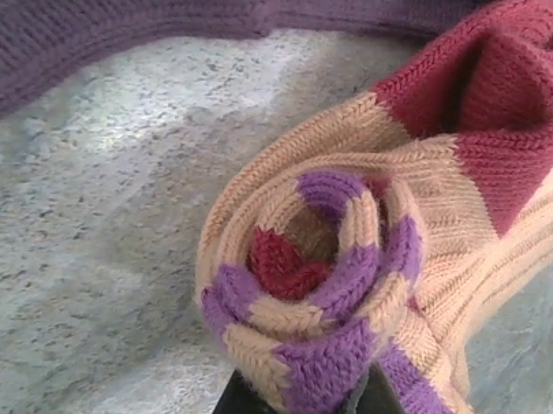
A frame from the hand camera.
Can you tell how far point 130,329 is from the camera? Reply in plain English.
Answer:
Point 130,329 appears at a camera distance of 99 mm.
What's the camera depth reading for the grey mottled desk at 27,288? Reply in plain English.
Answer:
The photo places the grey mottled desk at 27,288 at a depth of 86 mm.
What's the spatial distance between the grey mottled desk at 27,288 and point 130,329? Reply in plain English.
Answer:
The vector from the grey mottled desk at 27,288 to point 130,329 has a length of 20 mm.
